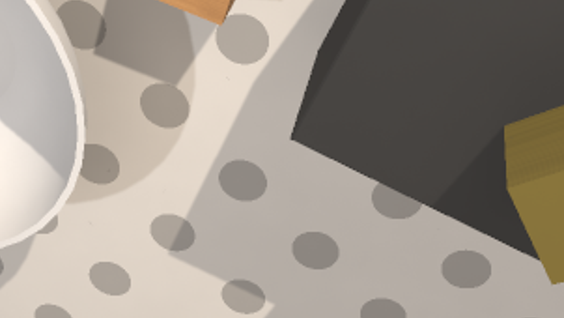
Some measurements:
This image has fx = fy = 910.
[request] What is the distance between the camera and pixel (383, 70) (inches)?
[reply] 11.4 in
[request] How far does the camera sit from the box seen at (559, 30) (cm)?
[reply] 27.3 cm
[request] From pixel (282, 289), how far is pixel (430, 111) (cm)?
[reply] 17.1 cm
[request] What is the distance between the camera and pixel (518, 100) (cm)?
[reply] 28.7 cm
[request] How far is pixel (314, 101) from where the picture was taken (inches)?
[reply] 11.8 in
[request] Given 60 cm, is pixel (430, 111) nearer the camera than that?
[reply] yes
